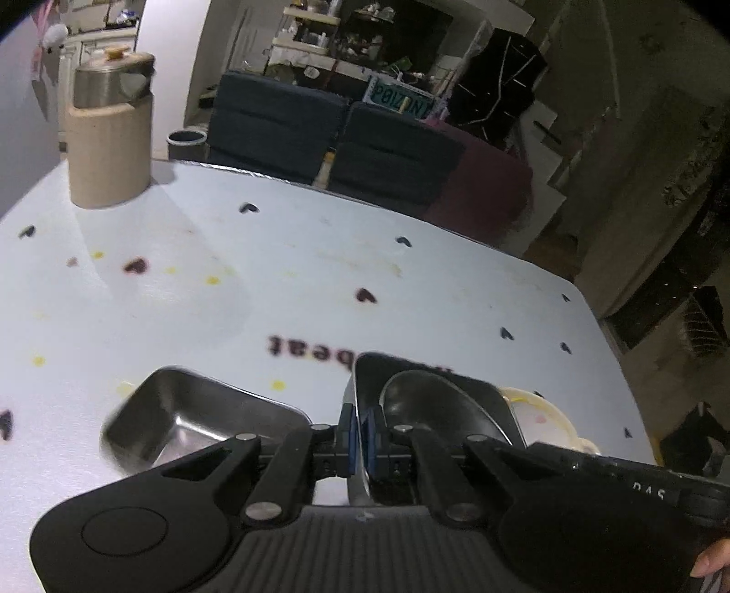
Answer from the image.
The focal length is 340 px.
**How far from the camera would you say the spot at pixel <510, 88> is, in cm? A rough figure will do. Number only.**
141

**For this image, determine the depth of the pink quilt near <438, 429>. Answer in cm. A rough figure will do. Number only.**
not in the image

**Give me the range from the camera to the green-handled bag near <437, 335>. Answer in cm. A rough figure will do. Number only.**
no green-handled bag in view

**I'd like the distance from the camera to the white desk near <320, 274>. Answer in cm. A rough figure will do. Number only.**
43

**Determine the distance from the spot at pixel <285, 538> to the spot at pixel <199, 186>. Answer in cm. A rough figure will do. Number only.**
55

